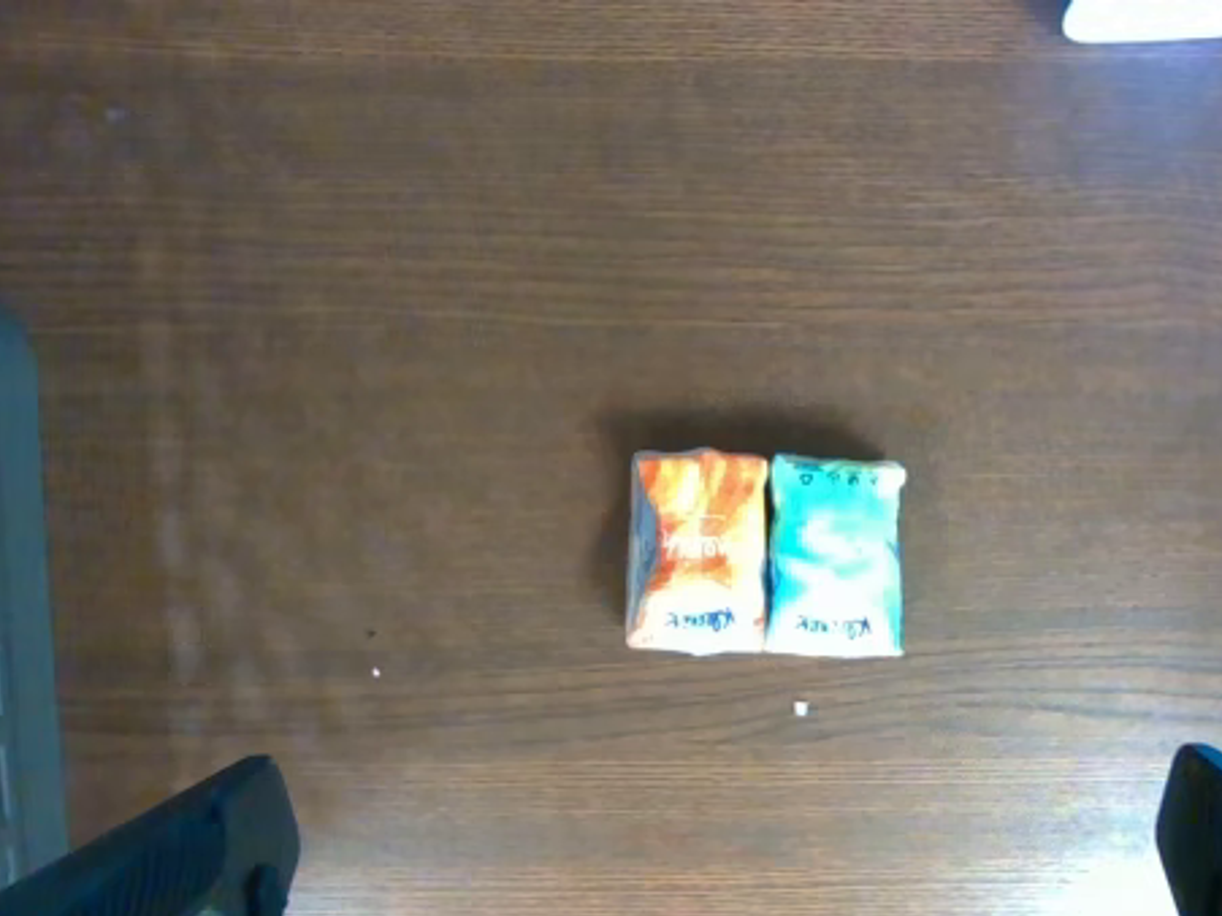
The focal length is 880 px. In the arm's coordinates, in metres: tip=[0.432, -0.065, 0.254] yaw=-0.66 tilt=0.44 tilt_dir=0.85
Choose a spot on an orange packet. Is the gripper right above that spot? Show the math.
Orange packet: at (697, 491)
Spot straight below the gripper: (713, 568)
Offset right in the picture ≈ -0.006 m
Offset up in the picture ≈ 0.028 m
Picture right, in the arm's axes = (cos(yaw), sin(yaw)) = (cos(-0.66), sin(-0.66)) = (0.790, -0.613)
Picture up, in the arm's axes = (-sin(yaw), cos(yaw)) = (0.613, 0.790)
Move = offset right × picture right + offset up × picture up = -0.006 × (0.790, -0.613) + 0.028 × (0.613, 0.790) = (0.012, 0.026) m
New position = tip + move = (0.432, -0.065) + (0.012, 0.026) = (0.444, -0.039) m
Length of the move = √(0.012² + 0.026²) = 0.029 m
Lined up (within 0.02 m)? 0.029 ≥ 0.02, so no
